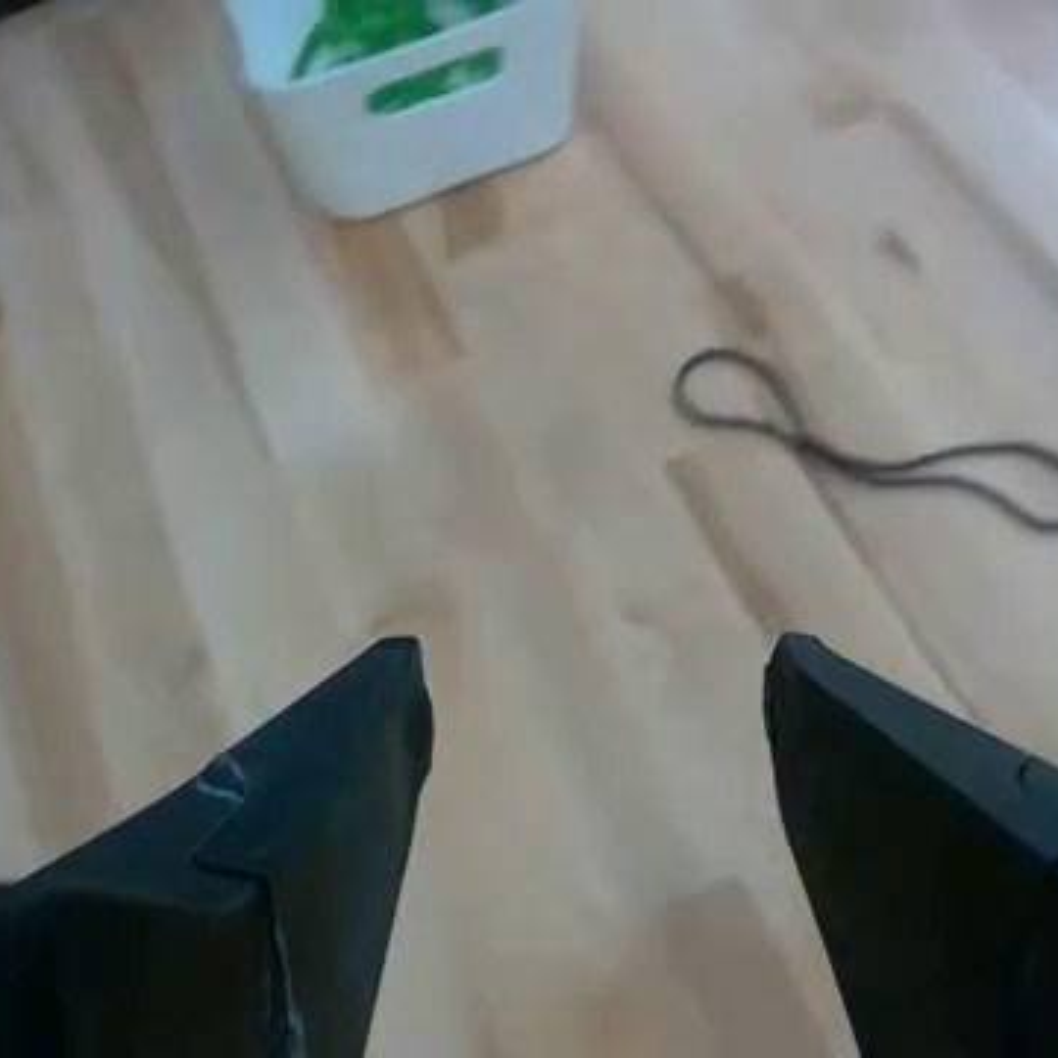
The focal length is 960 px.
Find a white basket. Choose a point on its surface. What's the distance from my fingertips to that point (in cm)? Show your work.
Where the fingertips would meet: at (612, 686), depth ~ 10.9 cm
White basket: at (371, 160), depth ~ 39.2 cm
Ahead = object depth - fingertip depth = 39.2 - 10.9 = 28.3 cm
Right of the fingertips ~ -7.1 cm
Down from the fingertips ~ -16.8 cm
Total distance = sqrt(ahead**2 + right**2 + down**2) = sqrt(28.3**2 + (-7.1)**2 + (-16.8)**2) = 33.7 cm
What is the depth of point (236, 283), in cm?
41.5
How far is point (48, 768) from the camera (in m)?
0.330
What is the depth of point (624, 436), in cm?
35.8
